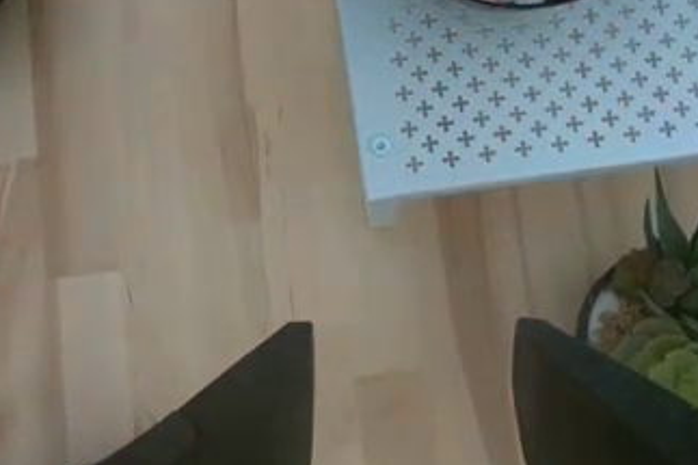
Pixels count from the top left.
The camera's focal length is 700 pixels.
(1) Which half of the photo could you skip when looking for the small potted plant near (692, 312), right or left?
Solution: left
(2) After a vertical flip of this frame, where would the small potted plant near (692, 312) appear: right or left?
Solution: right
